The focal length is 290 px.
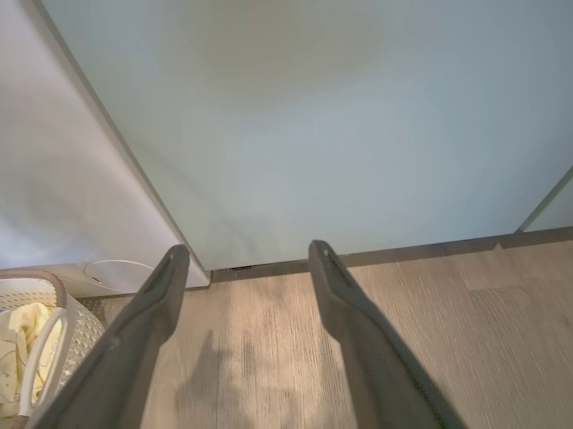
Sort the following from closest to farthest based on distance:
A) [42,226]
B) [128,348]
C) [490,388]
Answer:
[128,348]
[42,226]
[490,388]

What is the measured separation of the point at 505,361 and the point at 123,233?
20.17 inches

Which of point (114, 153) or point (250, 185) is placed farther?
point (250, 185)

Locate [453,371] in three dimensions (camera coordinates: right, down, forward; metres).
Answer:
(0.219, 0.207, 0.399)

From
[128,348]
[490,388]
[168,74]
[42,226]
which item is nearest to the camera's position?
[128,348]

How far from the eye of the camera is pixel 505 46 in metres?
0.201

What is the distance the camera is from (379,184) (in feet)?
0.977

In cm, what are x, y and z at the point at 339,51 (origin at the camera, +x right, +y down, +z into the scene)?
(3.3, -10.3, 18.6)

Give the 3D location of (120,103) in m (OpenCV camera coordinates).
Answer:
(-0.115, -0.077, 0.188)

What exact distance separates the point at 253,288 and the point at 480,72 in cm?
38.5

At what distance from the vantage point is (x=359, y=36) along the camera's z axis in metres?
0.180

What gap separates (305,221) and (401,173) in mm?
108

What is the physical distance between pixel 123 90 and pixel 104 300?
0.413 meters

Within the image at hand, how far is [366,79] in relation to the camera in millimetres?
205

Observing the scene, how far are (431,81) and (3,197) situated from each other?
38.0 cm

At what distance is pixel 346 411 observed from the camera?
0.374 m

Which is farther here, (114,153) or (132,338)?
(114,153)

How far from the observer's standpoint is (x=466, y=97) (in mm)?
230

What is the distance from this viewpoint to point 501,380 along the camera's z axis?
1.283 ft

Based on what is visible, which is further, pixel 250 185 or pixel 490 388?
pixel 490 388

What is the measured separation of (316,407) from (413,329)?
6.88 inches

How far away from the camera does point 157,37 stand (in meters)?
0.160

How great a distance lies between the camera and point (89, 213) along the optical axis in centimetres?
27.4
